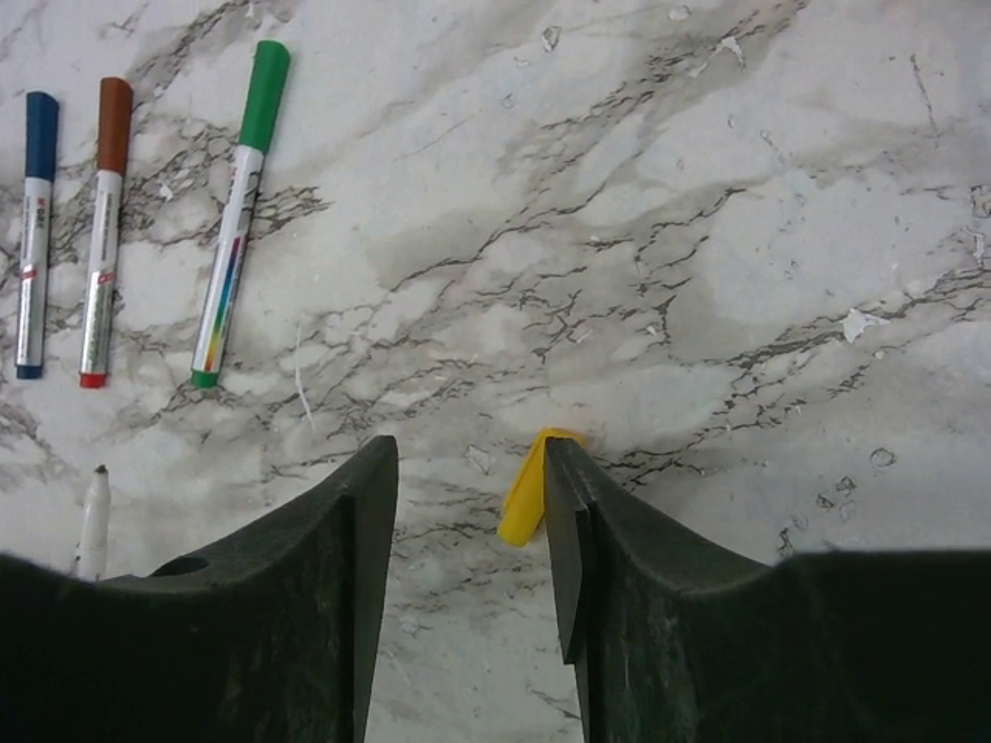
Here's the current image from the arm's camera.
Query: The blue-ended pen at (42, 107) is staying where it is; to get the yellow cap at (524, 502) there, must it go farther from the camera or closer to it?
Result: farther
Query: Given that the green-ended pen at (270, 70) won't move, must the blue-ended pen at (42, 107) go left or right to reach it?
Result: right
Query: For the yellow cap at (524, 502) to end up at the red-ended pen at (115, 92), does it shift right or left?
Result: left
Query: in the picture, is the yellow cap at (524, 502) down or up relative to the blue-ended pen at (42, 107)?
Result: down
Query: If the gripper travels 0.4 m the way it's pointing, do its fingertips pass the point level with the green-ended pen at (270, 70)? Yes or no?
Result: yes
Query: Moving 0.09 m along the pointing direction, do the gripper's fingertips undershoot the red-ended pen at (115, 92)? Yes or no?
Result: yes
